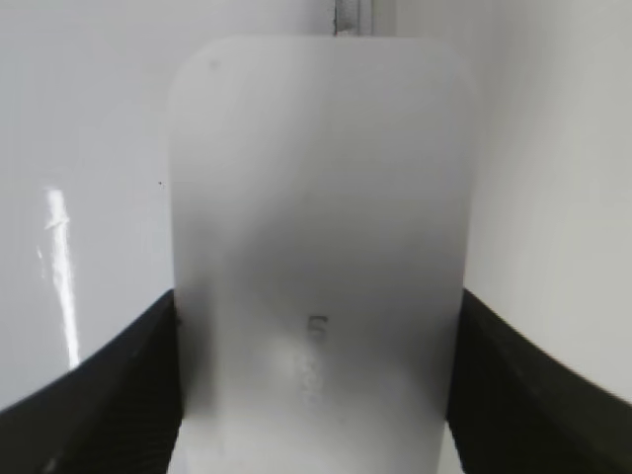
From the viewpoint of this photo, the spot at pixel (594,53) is 23.7 centimetres away.
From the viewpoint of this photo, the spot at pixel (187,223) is 9.7 centimetres away.
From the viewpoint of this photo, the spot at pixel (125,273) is 27.6 centimetres away.
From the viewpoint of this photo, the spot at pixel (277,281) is 9.8 centimetres away.
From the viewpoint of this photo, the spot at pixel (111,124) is 26.1 centimetres away.
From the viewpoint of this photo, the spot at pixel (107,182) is 26.7 centimetres away.
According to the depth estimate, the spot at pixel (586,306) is 26.0 centimetres from the camera.
